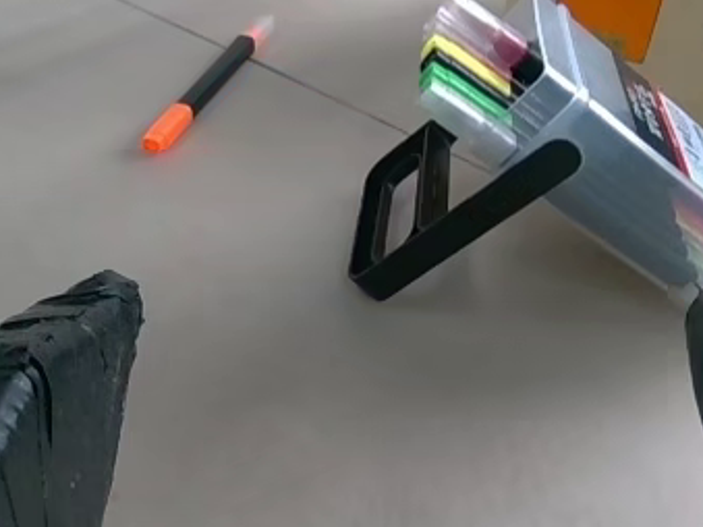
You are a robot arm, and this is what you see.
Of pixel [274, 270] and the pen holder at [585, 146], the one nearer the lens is the pen holder at [585, 146].
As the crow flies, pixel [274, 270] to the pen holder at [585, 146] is 4.8 inches.
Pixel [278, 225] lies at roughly 13.0 inches from the camera.
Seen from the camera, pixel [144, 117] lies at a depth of 15.3 inches.
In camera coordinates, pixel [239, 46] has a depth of 17.1 inches.
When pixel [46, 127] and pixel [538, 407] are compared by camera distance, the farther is pixel [46, 127].
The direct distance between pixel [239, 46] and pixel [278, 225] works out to 5.8 inches.
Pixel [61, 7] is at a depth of 18.7 inches.
